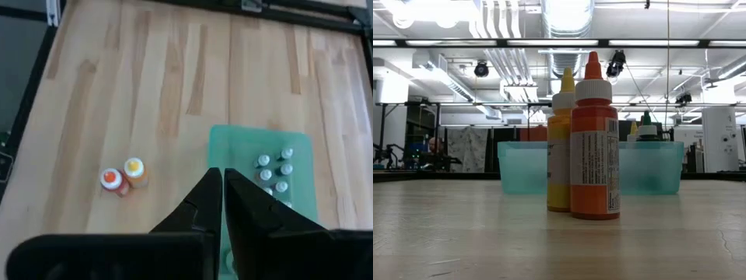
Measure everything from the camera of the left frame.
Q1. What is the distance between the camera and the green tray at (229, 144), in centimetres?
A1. Roughly 49.7 centimetres.

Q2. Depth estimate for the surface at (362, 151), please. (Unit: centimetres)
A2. Roughly 51.7 centimetres from the viewpoint.

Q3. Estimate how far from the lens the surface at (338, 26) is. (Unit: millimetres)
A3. The surface at (338, 26) sits about 617 millimetres away.

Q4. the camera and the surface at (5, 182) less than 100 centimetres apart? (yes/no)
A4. Yes

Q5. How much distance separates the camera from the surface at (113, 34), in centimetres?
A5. It's 55.8 centimetres away.

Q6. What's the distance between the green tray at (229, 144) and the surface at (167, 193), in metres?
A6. Roughly 0.153 metres in a straight line.

